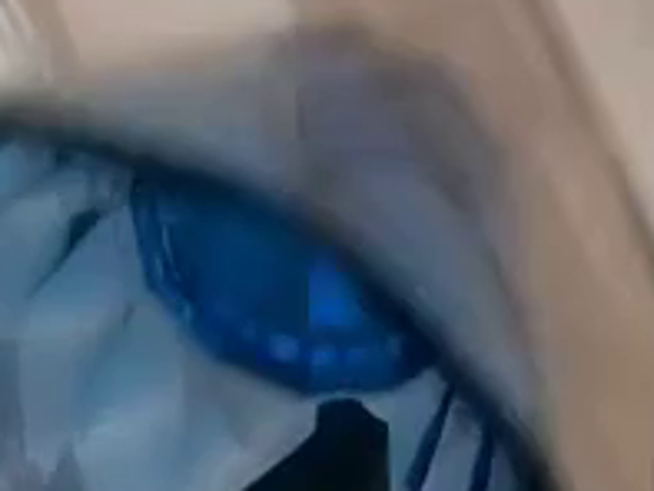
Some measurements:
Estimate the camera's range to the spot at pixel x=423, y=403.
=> ~201 millimeters
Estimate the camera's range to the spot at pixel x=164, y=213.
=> ~199 millimeters
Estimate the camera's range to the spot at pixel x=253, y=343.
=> ~204 millimeters
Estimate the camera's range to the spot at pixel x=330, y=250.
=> ~195 millimeters
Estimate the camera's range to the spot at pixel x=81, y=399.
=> ~217 millimeters
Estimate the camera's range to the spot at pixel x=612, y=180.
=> ~180 millimeters
